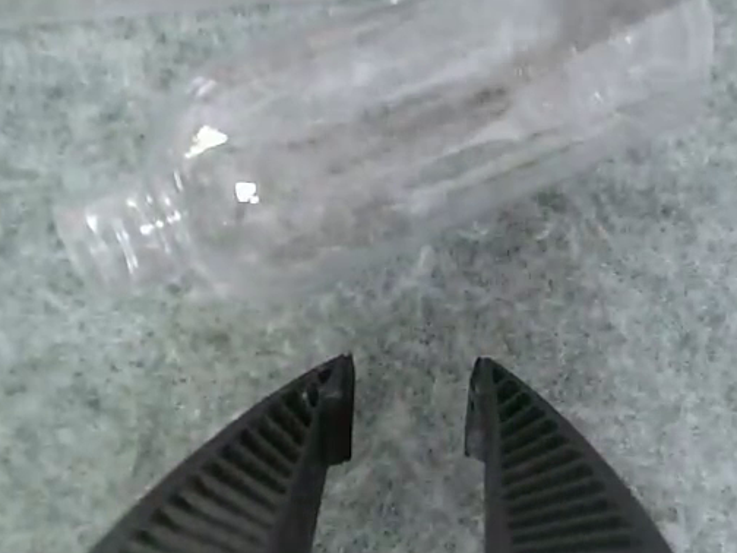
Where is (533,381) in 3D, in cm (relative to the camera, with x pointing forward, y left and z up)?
(14.0, -3.5, -2.2)

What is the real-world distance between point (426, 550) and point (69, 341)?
3.20 inches

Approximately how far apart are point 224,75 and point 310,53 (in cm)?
1.8

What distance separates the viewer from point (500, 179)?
0.141 meters

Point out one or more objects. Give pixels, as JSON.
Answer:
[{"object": "clear bottle", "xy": [411, 114]}]

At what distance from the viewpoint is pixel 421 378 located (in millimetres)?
137

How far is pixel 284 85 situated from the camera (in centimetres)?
13.7

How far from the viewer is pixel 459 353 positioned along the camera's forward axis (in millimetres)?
138

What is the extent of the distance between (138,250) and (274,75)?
0.045m

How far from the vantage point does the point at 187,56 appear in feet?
0.446

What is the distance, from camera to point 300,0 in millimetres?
139

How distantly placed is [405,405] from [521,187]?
0.174 feet

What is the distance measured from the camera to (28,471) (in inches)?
5.01

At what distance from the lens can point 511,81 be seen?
0.143m

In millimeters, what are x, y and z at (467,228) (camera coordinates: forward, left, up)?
(140, -21, 10)
